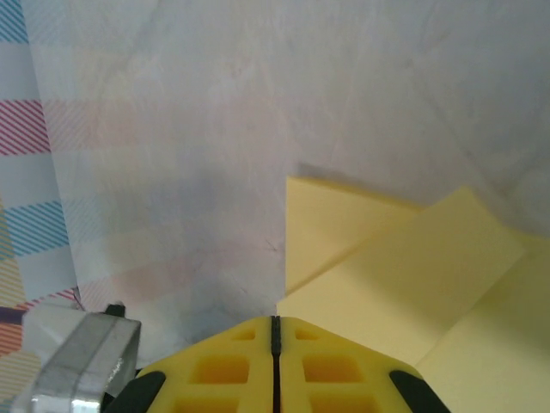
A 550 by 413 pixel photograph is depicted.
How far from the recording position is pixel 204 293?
21.8 centimetres

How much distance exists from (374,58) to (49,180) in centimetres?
63.3

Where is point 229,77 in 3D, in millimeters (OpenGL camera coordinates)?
(-19, 59, -152)

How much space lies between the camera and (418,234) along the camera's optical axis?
0.100 metres

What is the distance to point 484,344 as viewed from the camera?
0.092 metres

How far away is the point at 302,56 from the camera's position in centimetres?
11.9

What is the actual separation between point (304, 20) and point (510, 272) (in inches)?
3.90

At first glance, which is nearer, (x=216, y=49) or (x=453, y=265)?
(x=453, y=265)

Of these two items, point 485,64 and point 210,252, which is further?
point 210,252

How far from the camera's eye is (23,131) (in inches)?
21.34

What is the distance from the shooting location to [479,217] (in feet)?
0.284

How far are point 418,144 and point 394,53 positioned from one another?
1.04 inches

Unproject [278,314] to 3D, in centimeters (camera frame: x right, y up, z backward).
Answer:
(0.3, -5.0, -15.8)

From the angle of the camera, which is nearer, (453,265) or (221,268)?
(453,265)

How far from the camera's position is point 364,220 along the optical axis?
11.3 centimetres

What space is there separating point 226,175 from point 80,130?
287 millimetres

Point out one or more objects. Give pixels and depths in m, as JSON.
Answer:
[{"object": "plaid wall", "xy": [26, 172], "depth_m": 0.556}, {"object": "pale marbled bench", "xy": [215, 128], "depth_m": 0.170}]

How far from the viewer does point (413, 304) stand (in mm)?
106
